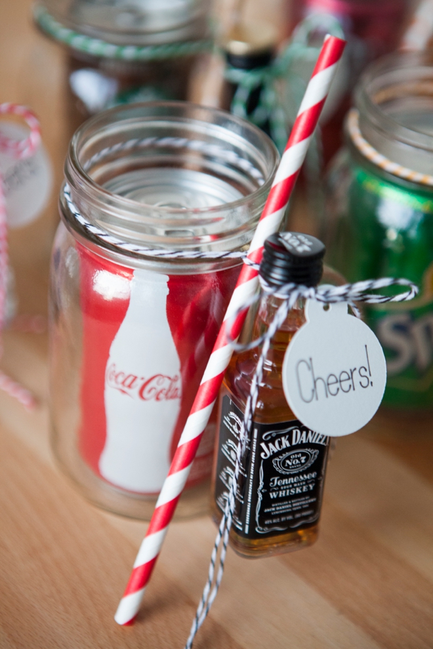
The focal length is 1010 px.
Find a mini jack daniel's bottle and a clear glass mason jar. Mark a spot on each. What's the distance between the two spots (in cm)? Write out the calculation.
Mini jack daniel's bottle: pixel (273, 421), depth ≈ 34.4 cm
Clear glass mason jar: pixel (145, 295), depth ≈ 35.8 cm
Gap across the image ≈ 6.2 cm
Depth gap = 35.8 − 34.4 = 1.4 cm
Straight-line distance = √(gap across the image² + depth gap²) = √(6.2² + 1.4²) = 6.4 cm
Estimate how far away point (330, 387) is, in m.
0.327
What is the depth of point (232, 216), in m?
0.354
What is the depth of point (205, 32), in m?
0.494
